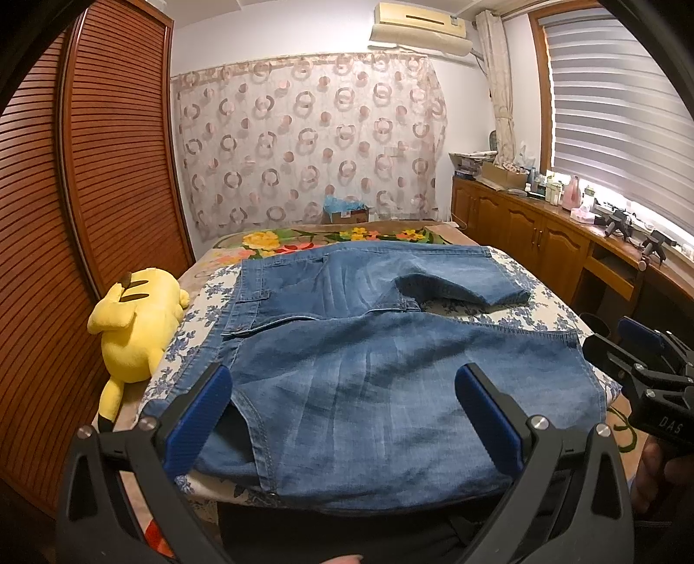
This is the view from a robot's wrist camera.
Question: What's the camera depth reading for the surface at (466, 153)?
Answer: 208.0 cm

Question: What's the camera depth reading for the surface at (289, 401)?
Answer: 21.1 cm

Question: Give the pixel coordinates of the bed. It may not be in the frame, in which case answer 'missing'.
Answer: (542, 313)

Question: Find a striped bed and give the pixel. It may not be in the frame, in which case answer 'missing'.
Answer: missing

